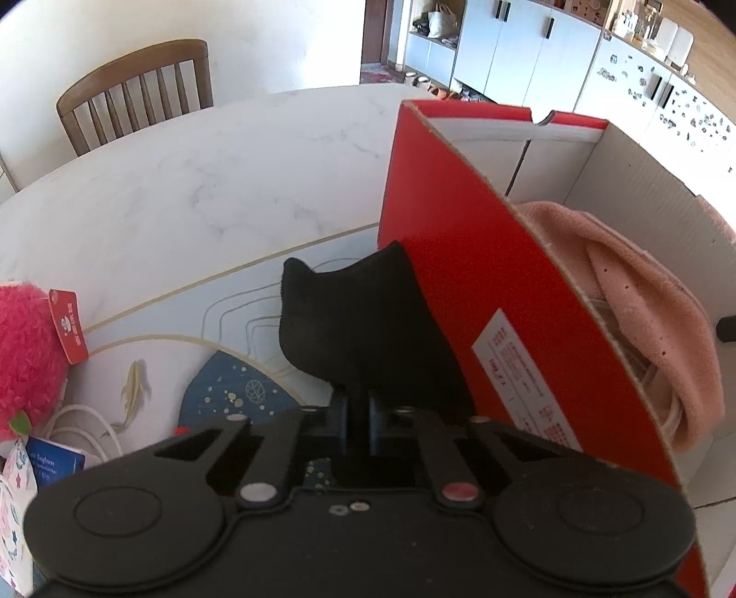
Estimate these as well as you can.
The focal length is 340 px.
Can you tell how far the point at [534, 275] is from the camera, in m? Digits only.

0.096

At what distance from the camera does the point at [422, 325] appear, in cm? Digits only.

17.3

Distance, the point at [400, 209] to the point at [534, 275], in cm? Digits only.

9.3

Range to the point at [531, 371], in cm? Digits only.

11.0

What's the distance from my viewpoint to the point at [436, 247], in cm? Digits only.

14.9

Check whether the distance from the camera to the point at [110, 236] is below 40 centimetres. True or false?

true

